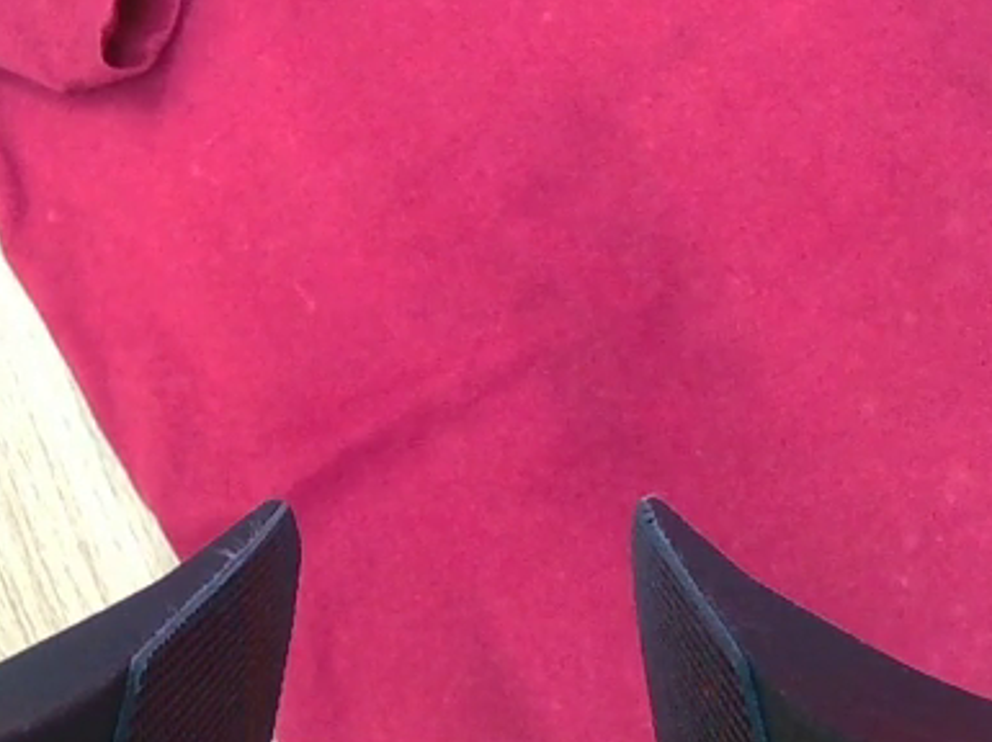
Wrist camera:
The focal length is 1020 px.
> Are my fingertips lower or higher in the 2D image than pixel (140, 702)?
higher
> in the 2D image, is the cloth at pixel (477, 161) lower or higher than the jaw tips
higher
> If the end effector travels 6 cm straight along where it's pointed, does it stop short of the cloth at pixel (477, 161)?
yep
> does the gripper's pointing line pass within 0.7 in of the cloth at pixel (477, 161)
nope
